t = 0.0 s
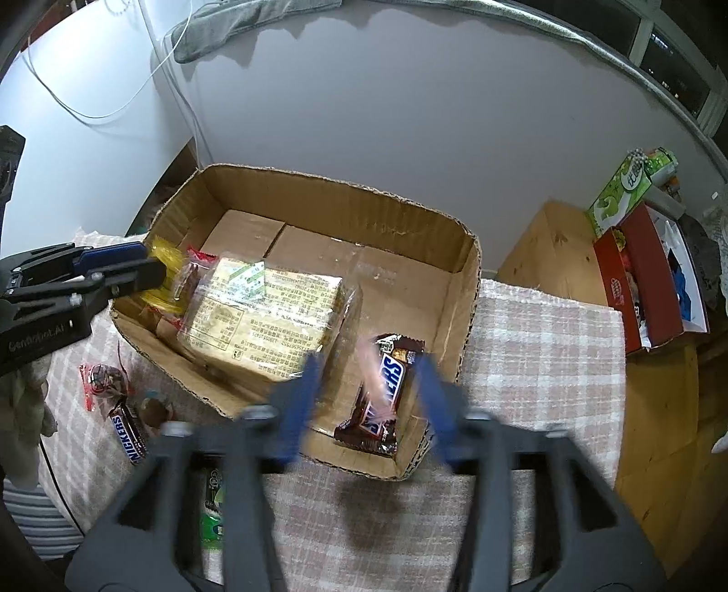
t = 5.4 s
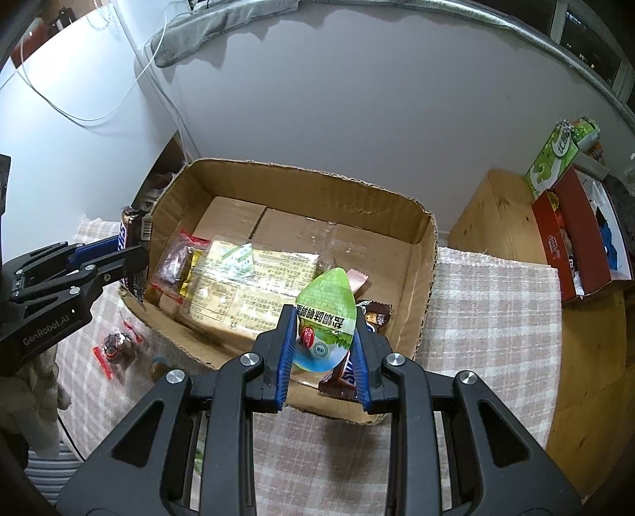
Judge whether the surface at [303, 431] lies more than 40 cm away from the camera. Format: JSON {"estimate": false}
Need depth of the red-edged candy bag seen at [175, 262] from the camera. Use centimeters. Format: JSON {"estimate_cm": 21.3}
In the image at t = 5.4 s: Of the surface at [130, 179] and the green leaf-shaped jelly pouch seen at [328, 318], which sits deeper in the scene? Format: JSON {"estimate": "surface at [130, 179]"}
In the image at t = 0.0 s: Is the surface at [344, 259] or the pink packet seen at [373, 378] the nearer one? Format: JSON {"estimate": "pink packet seen at [373, 378]"}
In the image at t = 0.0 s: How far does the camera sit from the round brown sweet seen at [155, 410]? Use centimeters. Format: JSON {"estimate_cm": 17.5}
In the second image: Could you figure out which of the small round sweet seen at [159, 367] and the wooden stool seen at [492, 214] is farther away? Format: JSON {"estimate": "wooden stool"}
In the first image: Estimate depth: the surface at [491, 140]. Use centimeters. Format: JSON {"estimate_cm": 50.3}
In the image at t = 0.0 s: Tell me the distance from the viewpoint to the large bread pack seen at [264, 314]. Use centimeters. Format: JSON {"estimate_cm": 17.8}
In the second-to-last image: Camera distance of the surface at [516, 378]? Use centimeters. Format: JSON {"estimate_cm": 19.5}
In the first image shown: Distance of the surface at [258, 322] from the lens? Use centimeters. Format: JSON {"estimate_cm": 17.5}
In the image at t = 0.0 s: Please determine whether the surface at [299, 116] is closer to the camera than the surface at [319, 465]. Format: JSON {"estimate": false}
